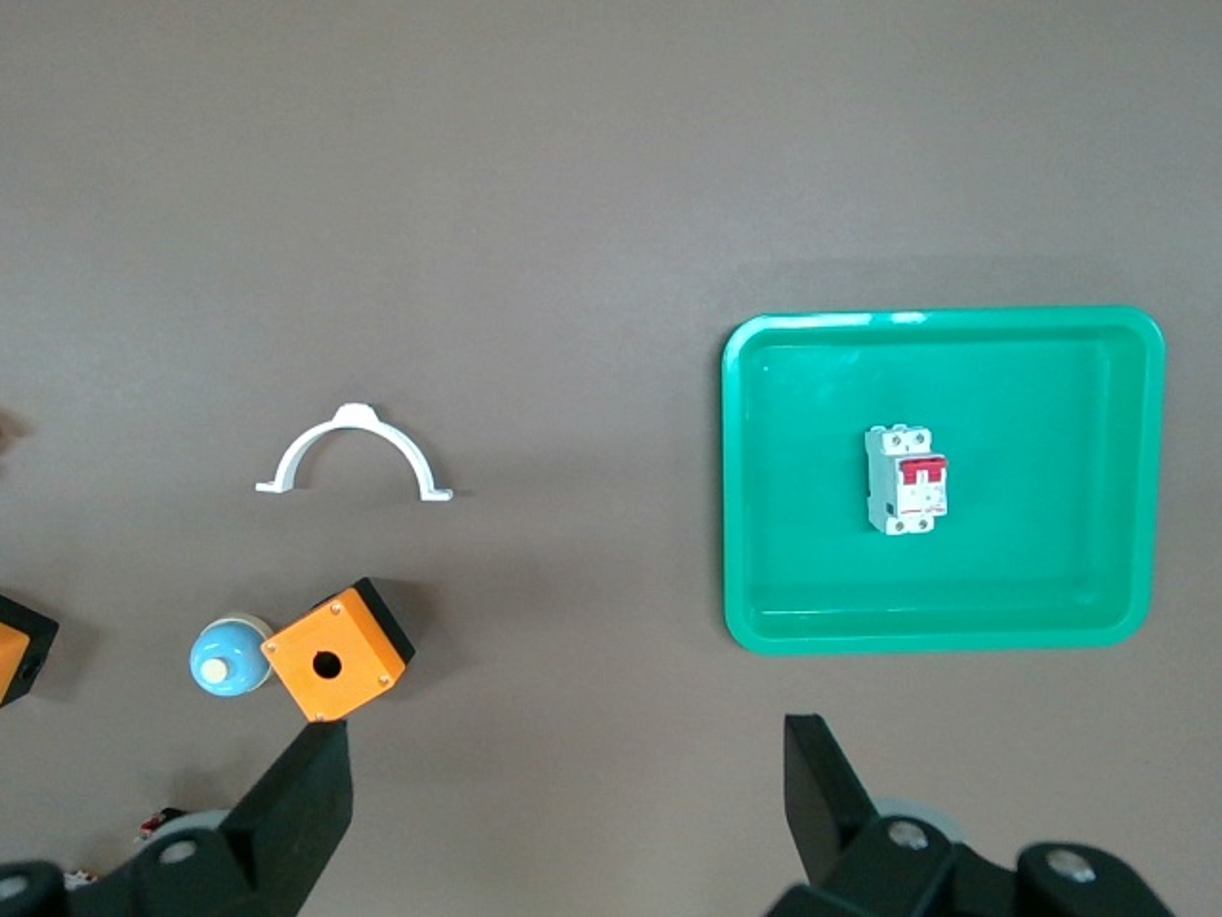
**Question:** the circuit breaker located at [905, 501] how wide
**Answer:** I'd put it at 5.7 centimetres.

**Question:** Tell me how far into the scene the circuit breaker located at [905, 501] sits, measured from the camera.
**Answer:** I'd say 52.4 centimetres.

